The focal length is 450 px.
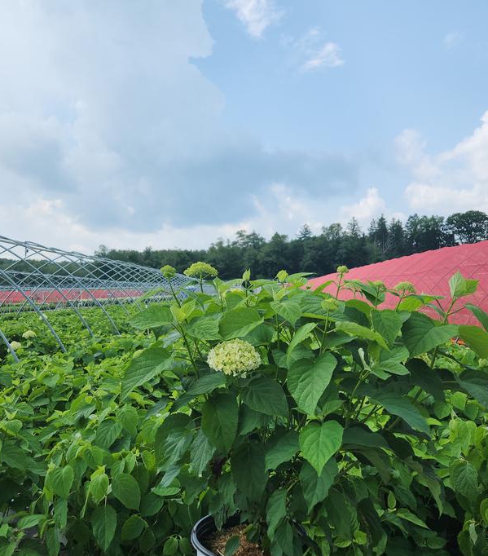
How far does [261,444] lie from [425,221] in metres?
75.7

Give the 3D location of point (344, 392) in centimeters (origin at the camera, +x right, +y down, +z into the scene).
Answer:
(38, 43, 167)

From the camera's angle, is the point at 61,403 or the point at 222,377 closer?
the point at 222,377

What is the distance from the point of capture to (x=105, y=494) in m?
1.74

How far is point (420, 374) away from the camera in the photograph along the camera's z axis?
1338 mm

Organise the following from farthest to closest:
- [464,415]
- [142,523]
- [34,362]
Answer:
[34,362]
[464,415]
[142,523]

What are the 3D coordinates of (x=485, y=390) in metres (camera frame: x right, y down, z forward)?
(0.71, 0.33, 1.29)

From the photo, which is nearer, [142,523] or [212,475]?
[212,475]

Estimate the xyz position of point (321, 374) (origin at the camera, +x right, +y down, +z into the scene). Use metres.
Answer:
(0.21, 0.26, 1.18)

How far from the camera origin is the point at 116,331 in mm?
8568

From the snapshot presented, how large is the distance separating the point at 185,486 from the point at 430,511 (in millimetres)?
1434

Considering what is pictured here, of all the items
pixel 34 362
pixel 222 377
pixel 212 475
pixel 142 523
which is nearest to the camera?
pixel 222 377

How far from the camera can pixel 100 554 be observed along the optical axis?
1968 mm

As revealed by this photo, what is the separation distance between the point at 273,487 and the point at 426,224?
74926 mm

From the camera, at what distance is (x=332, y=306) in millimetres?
1261

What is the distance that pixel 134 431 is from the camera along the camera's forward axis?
6.56 feet

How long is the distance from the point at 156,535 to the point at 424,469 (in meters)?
1.15

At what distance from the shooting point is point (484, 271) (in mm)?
11125

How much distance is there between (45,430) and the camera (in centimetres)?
249

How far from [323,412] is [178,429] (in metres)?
0.52

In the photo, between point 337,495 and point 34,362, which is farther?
point 34,362

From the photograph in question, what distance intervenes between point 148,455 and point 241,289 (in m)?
0.87

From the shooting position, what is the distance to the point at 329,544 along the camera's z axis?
4.99ft
